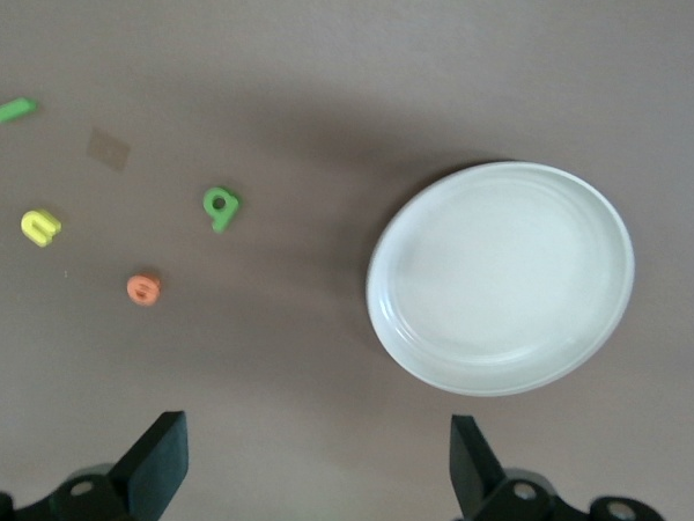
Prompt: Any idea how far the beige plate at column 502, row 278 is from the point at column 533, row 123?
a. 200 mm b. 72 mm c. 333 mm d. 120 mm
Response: d.

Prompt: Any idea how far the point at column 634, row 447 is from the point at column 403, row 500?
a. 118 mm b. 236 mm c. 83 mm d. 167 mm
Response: b.

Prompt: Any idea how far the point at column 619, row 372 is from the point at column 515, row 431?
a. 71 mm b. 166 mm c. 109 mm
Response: c.

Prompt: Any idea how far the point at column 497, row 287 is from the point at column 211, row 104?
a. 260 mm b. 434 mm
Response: a.

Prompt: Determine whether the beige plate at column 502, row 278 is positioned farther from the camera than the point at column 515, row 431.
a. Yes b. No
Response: b.

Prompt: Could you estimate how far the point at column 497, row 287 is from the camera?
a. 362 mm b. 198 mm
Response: a.

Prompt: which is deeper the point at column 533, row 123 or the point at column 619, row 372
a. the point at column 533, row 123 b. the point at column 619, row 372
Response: b.

